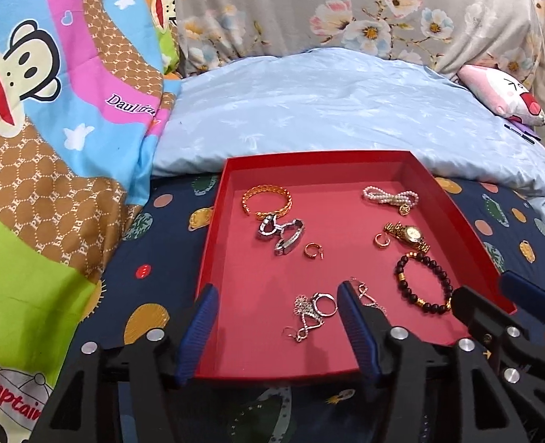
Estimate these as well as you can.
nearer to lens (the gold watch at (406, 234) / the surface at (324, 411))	surface at (324, 411)
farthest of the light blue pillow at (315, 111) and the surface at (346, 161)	light blue pillow at (315, 111)
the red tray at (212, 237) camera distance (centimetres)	20
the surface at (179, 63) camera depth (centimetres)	76
